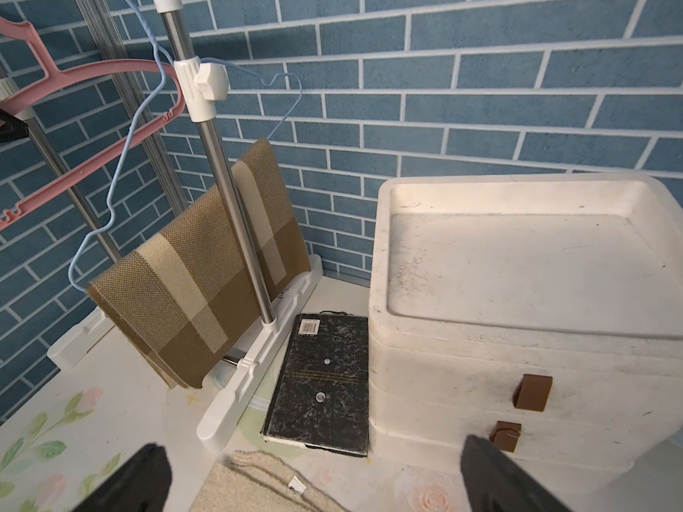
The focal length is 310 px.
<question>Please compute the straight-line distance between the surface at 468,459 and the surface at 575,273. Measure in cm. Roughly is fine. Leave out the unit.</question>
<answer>30</answer>
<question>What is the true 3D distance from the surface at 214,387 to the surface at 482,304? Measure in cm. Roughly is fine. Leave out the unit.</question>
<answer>43</answer>
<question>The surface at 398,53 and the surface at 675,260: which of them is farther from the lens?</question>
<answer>surface at 398,53</answer>
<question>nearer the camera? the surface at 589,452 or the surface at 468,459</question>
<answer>surface at 468,459</answer>
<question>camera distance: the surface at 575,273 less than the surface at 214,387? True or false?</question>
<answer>True</answer>
